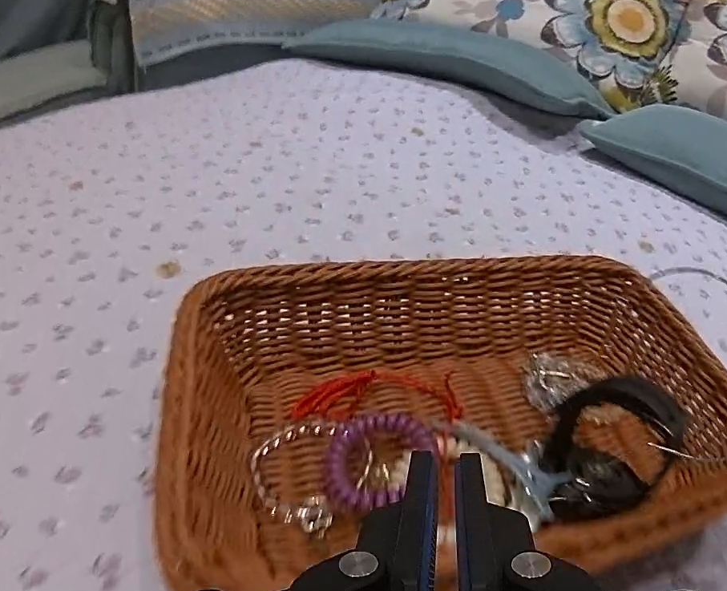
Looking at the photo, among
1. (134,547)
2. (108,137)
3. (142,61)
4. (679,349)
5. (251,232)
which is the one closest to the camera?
(134,547)

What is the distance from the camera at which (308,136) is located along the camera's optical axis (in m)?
0.626

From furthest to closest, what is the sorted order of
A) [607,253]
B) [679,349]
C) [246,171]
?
[246,171]
[607,253]
[679,349]

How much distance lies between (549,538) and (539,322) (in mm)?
178

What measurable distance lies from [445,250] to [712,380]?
245 millimetres

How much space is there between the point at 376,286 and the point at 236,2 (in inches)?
36.83

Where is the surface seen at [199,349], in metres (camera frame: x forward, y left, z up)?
(0.227, 0.079, -0.024)

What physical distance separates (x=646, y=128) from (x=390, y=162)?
0.389 m

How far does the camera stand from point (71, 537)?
183 mm

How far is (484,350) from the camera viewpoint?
301mm

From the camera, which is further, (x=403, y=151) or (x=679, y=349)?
(x=403, y=151)

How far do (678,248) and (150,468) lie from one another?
555 millimetres

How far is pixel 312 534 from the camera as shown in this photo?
7.84 inches

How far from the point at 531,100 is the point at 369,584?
0.756m

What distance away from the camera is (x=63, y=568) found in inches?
6.67

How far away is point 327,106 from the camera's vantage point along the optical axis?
72.6 cm

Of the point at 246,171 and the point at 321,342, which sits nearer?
the point at 321,342

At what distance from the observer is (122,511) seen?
20.1 centimetres

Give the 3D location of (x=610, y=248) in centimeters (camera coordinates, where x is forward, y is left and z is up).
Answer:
(47.8, -25.9, 5.3)

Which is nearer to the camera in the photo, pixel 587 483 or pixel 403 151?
pixel 587 483

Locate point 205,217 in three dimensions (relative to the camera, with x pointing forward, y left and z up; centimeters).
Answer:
(43.0, 14.4, 7.1)

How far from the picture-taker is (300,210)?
1.485 feet

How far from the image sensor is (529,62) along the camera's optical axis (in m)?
0.707
